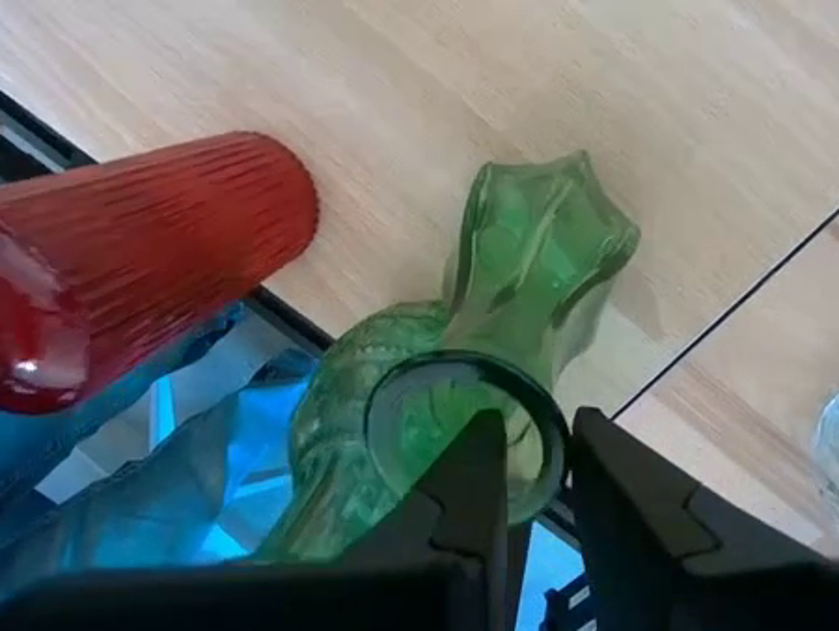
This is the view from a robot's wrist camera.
Prompt: Someone who gets it right says the ribbed red vase @ 64,269 is on which side of the gripper in the camera view, right or left? Return JSON.
Response: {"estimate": "left"}

Prompt: Sideways bump of the ribbed red vase @ 64,269 with the gripper: trailing edge is right or left, camera view? Return JSON.
Response: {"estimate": "right"}

Prompt: Of two statements, 'the green vase @ 549,236 is left of the centre' and 'the green vase @ 549,236 is right of the centre', which is true, the first or the second? Return JSON.
Response: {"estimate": "the second"}

